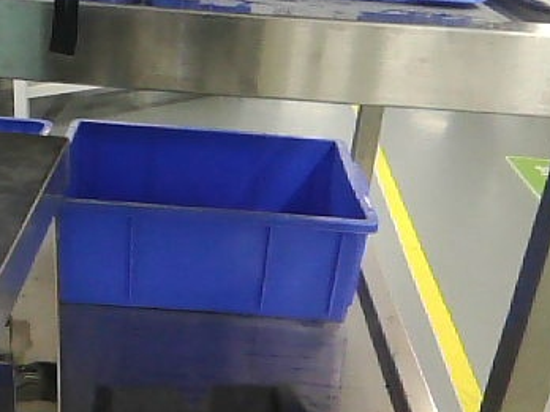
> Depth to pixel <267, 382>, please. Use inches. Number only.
39.6
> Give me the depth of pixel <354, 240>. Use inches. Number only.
41.7
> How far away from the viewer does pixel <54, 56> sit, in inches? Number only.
21.2
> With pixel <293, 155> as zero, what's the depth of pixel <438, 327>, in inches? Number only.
18.1
